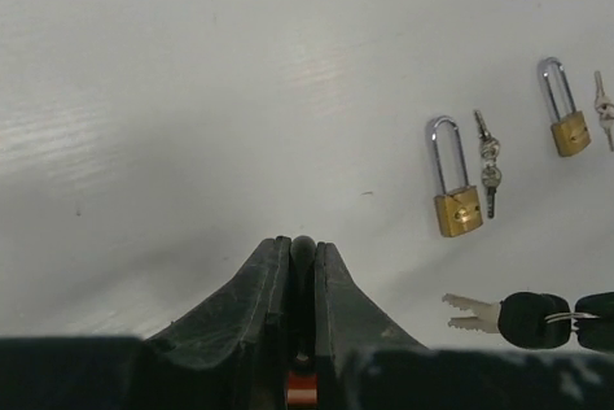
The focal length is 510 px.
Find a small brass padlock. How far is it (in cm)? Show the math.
Pixel: (457, 206)
Endpoints: (443, 116), (462, 233)
Size in the image = sqrt((462 - 443)^2 + (233 - 116)^2) = 119 px
True size: about 7.5 cm
Distance from the camera = focal length * true size / size in the image = 510 * 7.5 / 119 = 32.1 cm
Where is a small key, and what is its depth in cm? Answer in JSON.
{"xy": [520, 314], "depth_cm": 20.7}
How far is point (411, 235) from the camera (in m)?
0.310
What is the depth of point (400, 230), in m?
0.306
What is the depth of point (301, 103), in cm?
27.2
